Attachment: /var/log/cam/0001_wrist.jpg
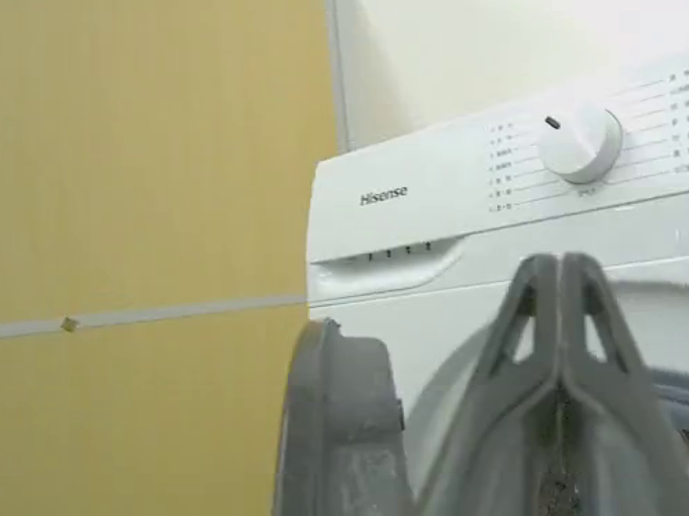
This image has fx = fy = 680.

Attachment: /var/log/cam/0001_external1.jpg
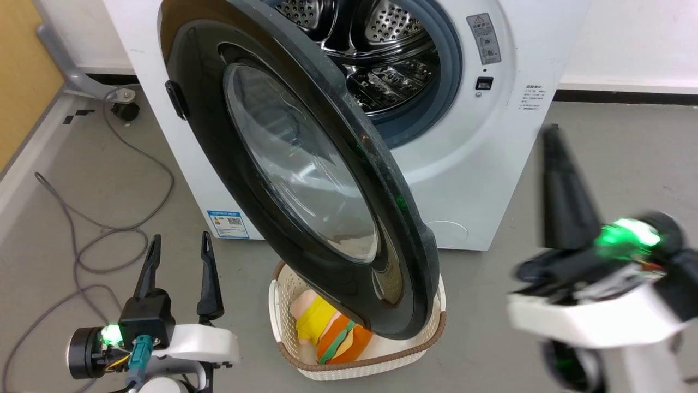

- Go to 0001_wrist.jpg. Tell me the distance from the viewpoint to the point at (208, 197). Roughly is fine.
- 1166 mm
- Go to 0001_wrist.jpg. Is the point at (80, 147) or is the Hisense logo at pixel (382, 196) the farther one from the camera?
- the point at (80, 147)
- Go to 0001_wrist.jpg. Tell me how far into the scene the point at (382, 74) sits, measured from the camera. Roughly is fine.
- 1222 mm
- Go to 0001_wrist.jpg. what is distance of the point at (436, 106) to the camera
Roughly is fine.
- 1128 mm
